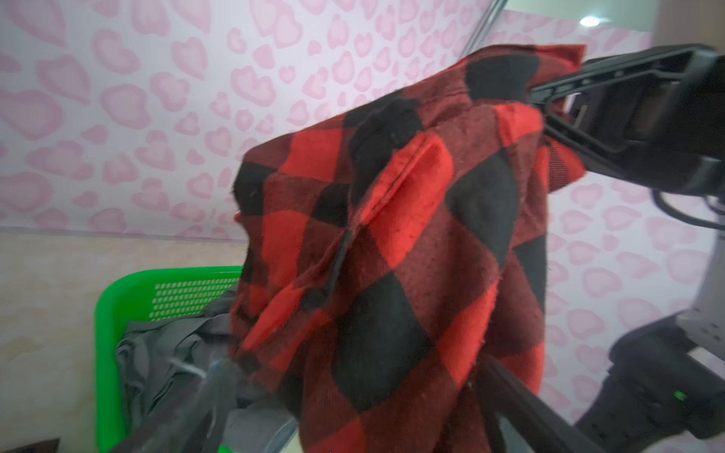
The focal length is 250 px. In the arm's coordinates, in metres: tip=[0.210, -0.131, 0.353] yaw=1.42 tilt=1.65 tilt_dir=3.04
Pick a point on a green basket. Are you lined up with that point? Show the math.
Green basket: pixel (162, 293)
Going straight down, the gripper lands: below the picture
Error right in the picture: about -0.185 m
Error up in the picture: about 0.271 m
Picture right, in the arm's axes = (cos(yaw), sin(yaw)) = (cos(1.42), sin(1.42)) = (0.150, 0.989)
Picture up, in the arm's axes = (-sin(yaw), cos(yaw)) = (-0.989, 0.150)
Move = error right * picture right + error up * picture up = -0.185 * (0.150, 0.989) + 0.271 * (-0.989, 0.150) = (-0.296, -0.142) m
Goal = tip + move = (0.210, -0.131) + (-0.296, -0.142) = (-0.086, -0.273) m
Distance to move = sqrt((-0.296)^2 + (-0.142)^2) = 0.328 m
Lined up (within 0.02 m)? 0.328 >= 0.02, so no
